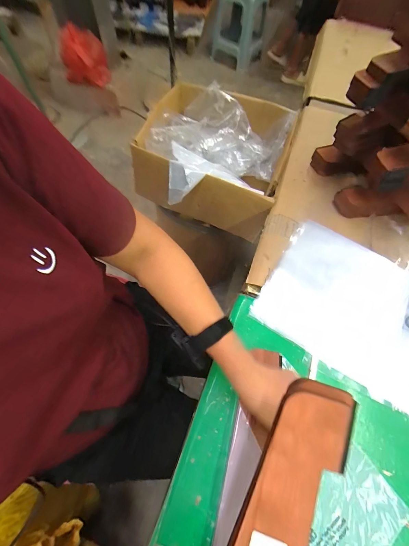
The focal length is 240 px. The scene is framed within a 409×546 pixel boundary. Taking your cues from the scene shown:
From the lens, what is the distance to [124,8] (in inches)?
65.25

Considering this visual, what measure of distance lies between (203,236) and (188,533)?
2.109ft

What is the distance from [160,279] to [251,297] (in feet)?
0.664

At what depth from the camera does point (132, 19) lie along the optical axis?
175.5 cm

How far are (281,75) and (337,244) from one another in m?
2.083

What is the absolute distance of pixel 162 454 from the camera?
45.6 cm

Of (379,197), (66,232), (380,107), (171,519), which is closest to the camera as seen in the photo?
(66,232)

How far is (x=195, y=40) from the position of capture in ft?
5.970

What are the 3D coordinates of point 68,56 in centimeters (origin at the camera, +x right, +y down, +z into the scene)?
(-75.2, -119.3, 133.5)

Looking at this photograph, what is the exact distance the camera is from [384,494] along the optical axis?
32.4 cm

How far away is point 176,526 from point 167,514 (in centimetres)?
1.7

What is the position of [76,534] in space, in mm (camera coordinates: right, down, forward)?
(-285, 582, 538)

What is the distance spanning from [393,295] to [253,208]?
1.074 ft

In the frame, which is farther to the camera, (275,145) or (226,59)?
(226,59)

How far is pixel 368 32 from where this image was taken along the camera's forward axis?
774mm

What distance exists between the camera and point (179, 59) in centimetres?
196.6

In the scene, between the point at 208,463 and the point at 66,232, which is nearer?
the point at 66,232

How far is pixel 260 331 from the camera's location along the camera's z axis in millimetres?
420

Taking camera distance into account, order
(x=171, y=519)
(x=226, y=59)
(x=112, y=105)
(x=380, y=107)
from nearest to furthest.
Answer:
(x=171, y=519)
(x=380, y=107)
(x=112, y=105)
(x=226, y=59)

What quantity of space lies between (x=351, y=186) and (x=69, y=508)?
1117mm

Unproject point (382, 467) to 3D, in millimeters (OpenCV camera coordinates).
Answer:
(250, 273, 339)

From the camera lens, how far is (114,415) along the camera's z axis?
351 millimetres

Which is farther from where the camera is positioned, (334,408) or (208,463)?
(208,463)
